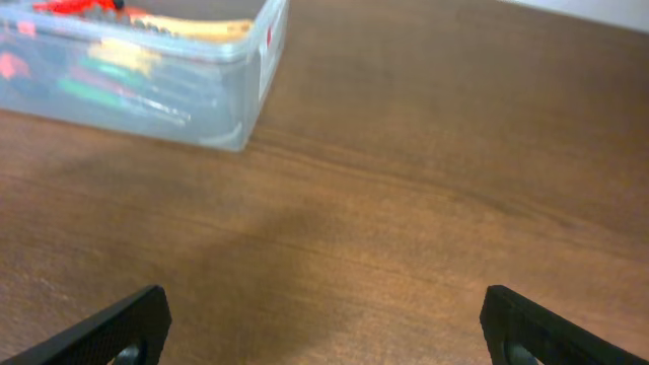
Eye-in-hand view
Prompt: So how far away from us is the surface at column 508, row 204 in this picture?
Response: 271mm.

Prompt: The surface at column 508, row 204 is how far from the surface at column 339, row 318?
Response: 173mm.

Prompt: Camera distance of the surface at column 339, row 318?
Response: 200mm.

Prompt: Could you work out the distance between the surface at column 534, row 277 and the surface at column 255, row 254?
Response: 199mm.

